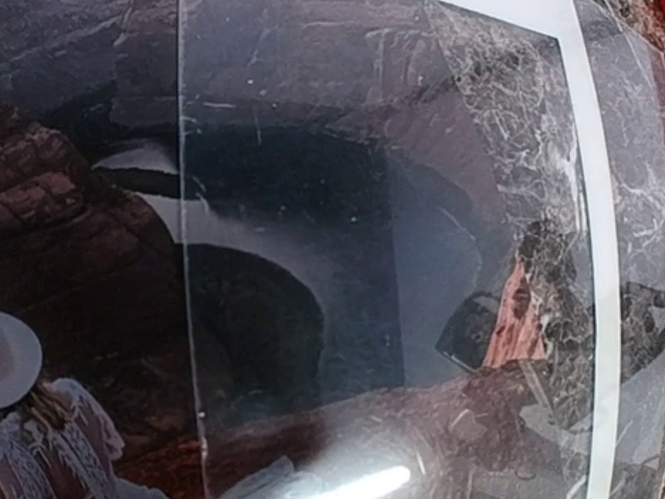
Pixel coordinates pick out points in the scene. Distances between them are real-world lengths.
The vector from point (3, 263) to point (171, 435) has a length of 5 centimeters.
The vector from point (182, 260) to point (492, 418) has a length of 11 centimeters.
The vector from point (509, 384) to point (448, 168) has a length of 7 centimeters.
